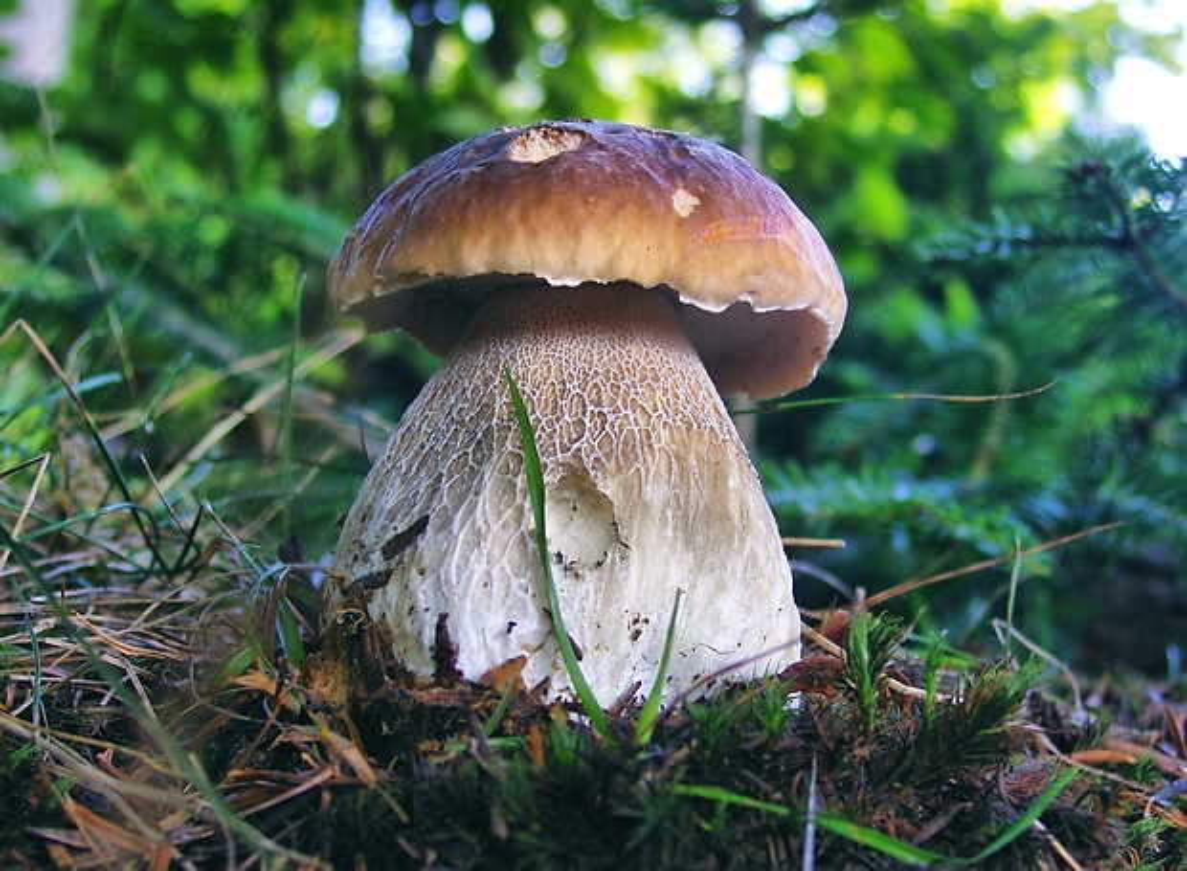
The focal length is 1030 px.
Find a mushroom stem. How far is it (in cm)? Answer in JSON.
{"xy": [598, 502], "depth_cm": 25.0}
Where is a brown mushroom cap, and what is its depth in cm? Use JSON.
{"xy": [602, 238], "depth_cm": 22.5}
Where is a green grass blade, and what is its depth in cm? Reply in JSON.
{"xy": [546, 563], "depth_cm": 21.3}
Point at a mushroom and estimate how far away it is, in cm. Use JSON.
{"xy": [600, 395], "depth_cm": 26.2}
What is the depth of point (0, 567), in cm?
27.8
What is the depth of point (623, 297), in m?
0.271
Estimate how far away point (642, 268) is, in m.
0.228
